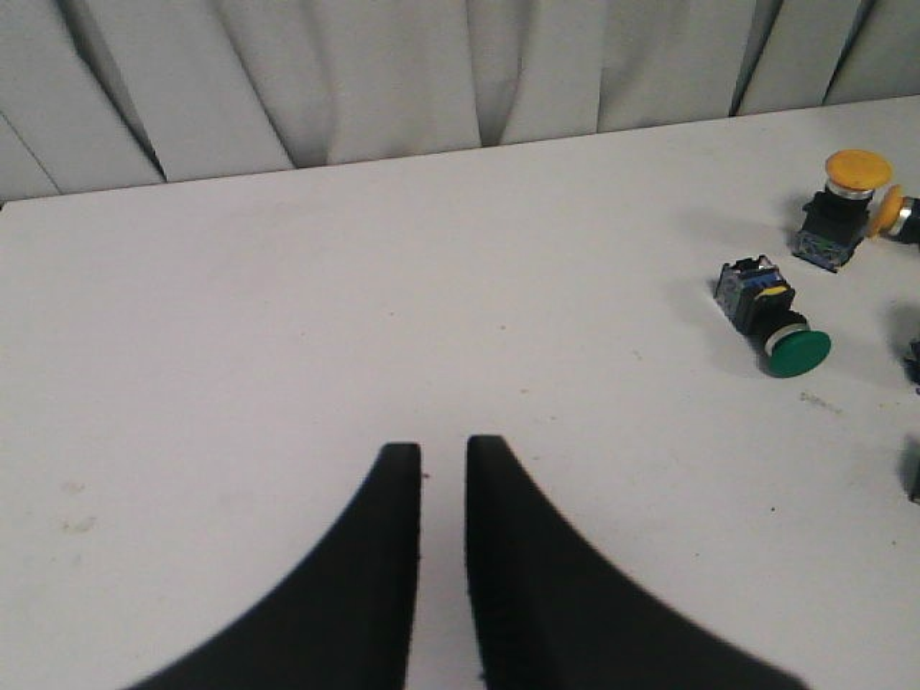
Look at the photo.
Would the yellow button near (860, 171) be in the half of this photo touching the neighbouring image if the neighbour went on the right?
Yes.
If a horizontal line swept down the image from its top edge, which would it touch first, the yellow button near (860, 171) or the green button near (799, 351)?
The yellow button.
